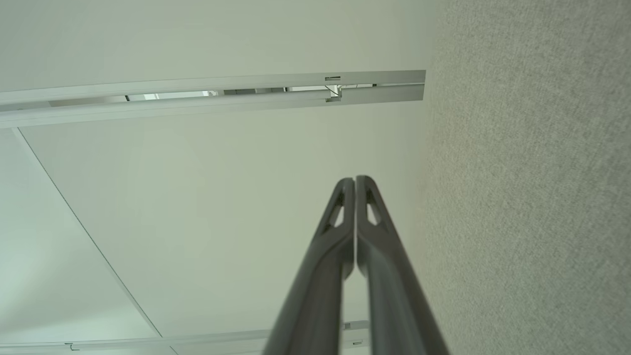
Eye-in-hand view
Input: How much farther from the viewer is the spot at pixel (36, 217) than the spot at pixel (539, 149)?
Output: 763 mm.
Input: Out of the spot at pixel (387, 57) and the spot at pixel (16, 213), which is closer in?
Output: The spot at pixel (387, 57).
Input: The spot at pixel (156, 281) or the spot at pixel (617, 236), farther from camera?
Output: The spot at pixel (156, 281).
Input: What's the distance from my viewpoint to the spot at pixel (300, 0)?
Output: 610 mm.
